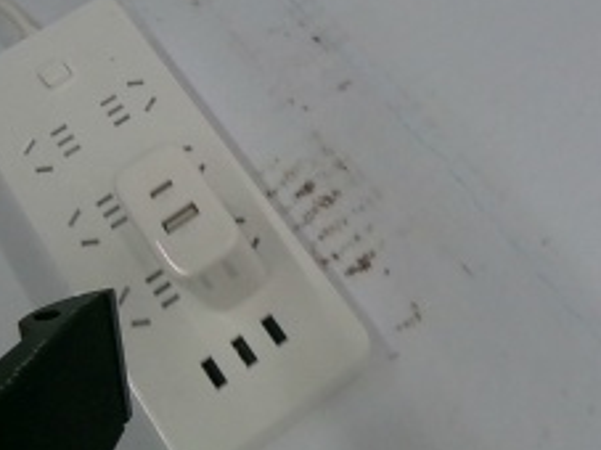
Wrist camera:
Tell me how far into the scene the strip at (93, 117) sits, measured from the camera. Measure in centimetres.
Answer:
approx. 25.5 cm
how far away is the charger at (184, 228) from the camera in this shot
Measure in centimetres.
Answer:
approx. 23.2 cm
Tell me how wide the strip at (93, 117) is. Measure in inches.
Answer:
approx. 3.4 in
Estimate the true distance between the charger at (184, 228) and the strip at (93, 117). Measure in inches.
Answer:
approx. 2.9 in
